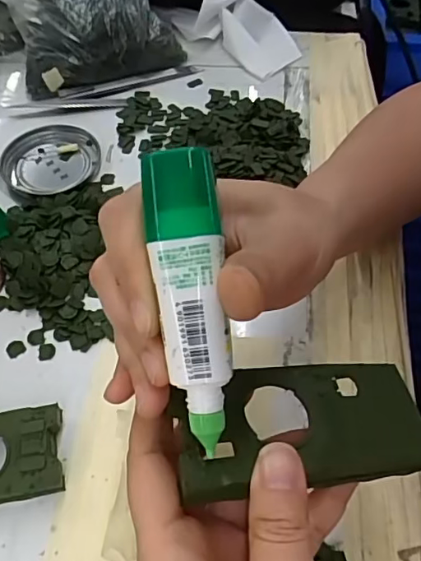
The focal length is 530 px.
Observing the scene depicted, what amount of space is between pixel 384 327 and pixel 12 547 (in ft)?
0.827

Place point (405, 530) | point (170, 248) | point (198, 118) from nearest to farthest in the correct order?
point (170, 248), point (405, 530), point (198, 118)

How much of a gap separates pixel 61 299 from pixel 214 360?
21.0 centimetres

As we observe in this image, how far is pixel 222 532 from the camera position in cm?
20.0

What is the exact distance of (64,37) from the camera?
0.455 meters

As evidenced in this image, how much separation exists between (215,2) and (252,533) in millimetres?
486

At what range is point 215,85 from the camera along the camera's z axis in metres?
0.489

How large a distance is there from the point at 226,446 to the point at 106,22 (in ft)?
1.310

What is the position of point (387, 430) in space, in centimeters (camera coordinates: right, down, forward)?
(7.0, 6.0, 21.0)

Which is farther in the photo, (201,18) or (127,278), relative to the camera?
(201,18)

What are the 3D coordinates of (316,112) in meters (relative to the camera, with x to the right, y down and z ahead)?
(0.090, -0.142, 0.454)

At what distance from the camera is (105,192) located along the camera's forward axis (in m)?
0.407

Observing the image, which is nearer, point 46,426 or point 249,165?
point 46,426

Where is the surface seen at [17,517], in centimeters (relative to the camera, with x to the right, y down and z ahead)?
(-10.3, 12.7, 27.4)

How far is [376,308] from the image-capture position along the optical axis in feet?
1.144

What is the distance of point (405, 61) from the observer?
0.564 meters

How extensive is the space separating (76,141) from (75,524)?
302 mm

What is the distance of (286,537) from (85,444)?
0.536 feet

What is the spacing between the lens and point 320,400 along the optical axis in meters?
0.211

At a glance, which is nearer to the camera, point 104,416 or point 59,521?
point 59,521

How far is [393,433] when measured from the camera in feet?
0.688

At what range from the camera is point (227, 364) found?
0.169 m

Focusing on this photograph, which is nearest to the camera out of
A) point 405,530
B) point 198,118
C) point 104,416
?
point 405,530
